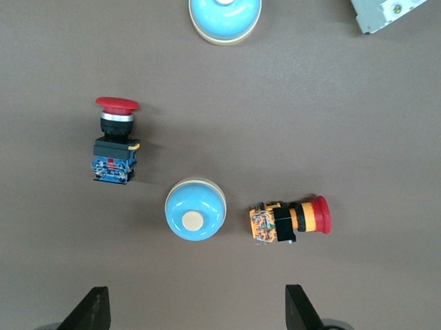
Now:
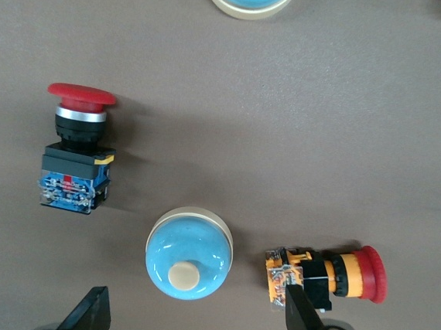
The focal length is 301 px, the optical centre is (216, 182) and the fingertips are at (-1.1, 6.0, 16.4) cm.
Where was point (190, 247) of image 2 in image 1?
[195, 202]
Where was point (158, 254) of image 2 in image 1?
[174, 208]
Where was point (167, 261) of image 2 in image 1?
[180, 212]
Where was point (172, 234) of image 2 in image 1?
[182, 195]
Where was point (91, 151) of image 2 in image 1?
[125, 141]
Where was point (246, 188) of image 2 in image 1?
[232, 161]
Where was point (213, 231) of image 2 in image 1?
[211, 191]
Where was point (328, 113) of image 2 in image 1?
[284, 105]
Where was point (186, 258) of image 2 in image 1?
[193, 209]
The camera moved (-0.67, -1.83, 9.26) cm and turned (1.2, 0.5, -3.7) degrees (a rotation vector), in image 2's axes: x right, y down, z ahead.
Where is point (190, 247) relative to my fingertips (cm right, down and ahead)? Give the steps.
Same point in image 1: (195, 202)
Lens distortion: small
Without the rotation = (195, 202) rotated by (-1.2, -0.5, 3.7) degrees = (191, 207)
Shift in y = 207 - 247 = -40 px
Pixels from centre = 207 - 182 = 25 px
Depth = (focal length × move down - pixels from centre × move ahead) / shift = (301 × (-1.83) - 25 × 9.26) / (-40) = (-550.83 - 231.5) / (-40) = -782.33 / (-40) = 19.6 cm
Right of the camera = (x - centre x) × depth / focal length = (190 - 216) × 19.6 / 301 = -1.7 cm
Down from the camera = (y - centre y) × depth / focal length = (247 - 182) × 19.6 / 301 = 4.2 cm
Offset = (right, down, depth) - fingertips = (-1.7, 4.2, 19.6) - (-1.1, 6.0, 16.4) = (-0.6, -1.8, 3.2) cm
Between the fingers? no
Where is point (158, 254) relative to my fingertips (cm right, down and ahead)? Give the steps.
Same point in image 1: (174, 208)
Lens distortion: small
Without the rotation = (174, 208) rotated by (-1.2, -0.5, 3.7) degrees = (169, 212)
Shift in y = 212 - 254 = -42 px
Pixels from centre = 212 - 182 = 30 px
Depth = (focal length × move down - pixels from centre × move ahead) / shift = (301 × (-1.83) - 30 × 9.26) / (-42) = (-550.83 - 277.8) / (-42) = -828.63 / (-42) = 19.7 cm
Right of the camera = (x - centre x) × depth / focal length = (158 - 216) × 19.7 / 301 = -3.8 cm
Down from the camera = (y - centre y) × depth / focal length = (254 - 182) × 19.7 / 301 = 4.7 cm
Offset = (right, down, depth) - fingertips = (-3.8, 4.7, 19.7) - (-1.1, 6.0, 16.4) = (-2.7, -1.3, 3.3) cm
Between the fingers? no
